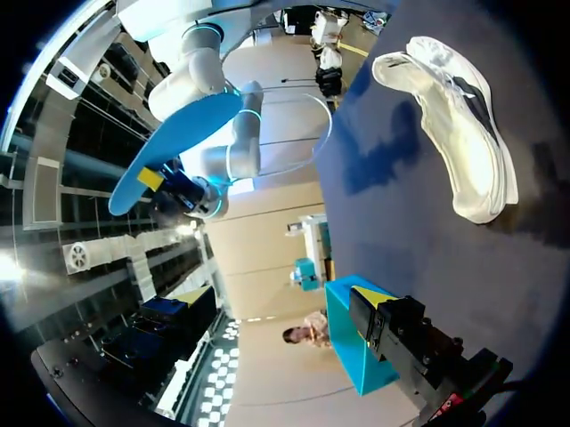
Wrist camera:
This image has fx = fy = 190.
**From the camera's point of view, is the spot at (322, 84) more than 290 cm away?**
No.

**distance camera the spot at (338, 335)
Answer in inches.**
Approx. 25.8 in.

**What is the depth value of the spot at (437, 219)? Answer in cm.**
Approx. 26.8 cm.

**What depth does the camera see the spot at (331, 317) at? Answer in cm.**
Approx. 64.0 cm.

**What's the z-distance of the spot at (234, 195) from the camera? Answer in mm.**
Approx. 2203 mm.

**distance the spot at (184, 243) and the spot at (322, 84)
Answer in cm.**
Approx. 596.8 cm.

